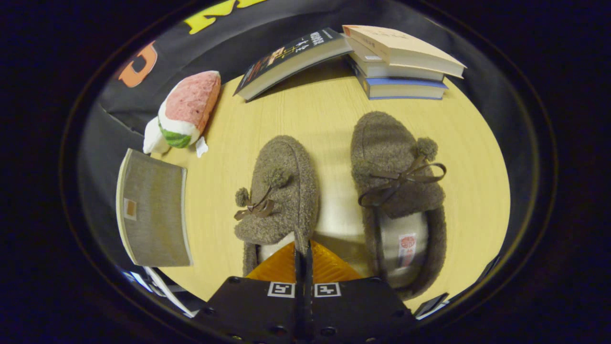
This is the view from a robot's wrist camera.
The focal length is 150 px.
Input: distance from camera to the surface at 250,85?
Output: 0.255 m
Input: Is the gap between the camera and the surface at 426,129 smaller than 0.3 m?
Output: yep
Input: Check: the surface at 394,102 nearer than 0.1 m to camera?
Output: nope
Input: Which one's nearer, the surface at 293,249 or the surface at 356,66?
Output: the surface at 293,249
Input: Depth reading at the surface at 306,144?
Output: 0.224 m
